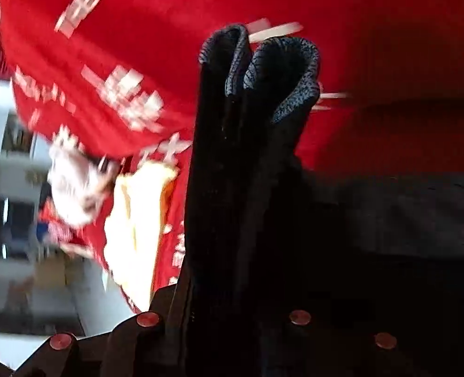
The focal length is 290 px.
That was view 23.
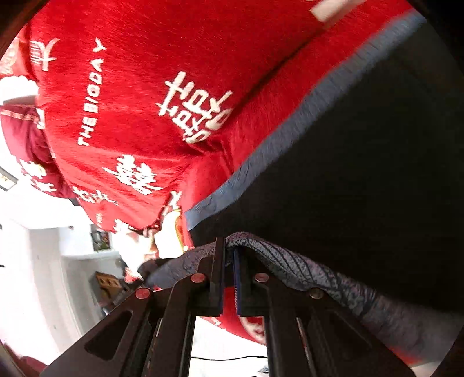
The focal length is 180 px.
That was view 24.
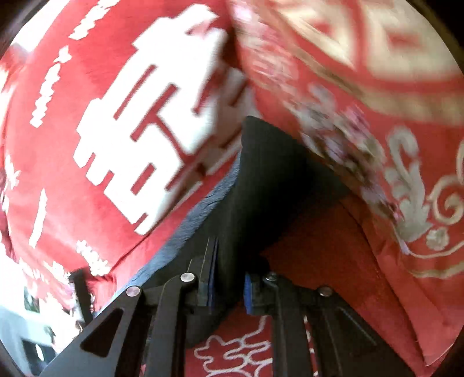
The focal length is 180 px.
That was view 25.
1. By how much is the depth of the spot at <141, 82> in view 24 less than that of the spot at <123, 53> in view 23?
14.5 cm.
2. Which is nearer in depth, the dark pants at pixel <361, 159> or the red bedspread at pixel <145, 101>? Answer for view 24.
The dark pants.
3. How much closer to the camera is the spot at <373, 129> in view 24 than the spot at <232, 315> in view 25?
5.1 cm.
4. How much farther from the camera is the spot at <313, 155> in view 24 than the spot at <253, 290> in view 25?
10.9 cm.
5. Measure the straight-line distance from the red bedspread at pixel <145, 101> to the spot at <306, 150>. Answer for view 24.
30.6 cm.
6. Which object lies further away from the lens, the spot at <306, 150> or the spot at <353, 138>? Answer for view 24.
The spot at <306, 150>.
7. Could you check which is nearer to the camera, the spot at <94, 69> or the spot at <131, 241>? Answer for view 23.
The spot at <94, 69>.
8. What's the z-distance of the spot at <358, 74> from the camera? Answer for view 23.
23.3 cm.
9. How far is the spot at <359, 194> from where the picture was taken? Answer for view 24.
13.7 cm.
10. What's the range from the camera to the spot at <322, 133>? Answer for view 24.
16.4 cm.
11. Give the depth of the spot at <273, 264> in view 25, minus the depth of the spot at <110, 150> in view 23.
-71.8 cm.
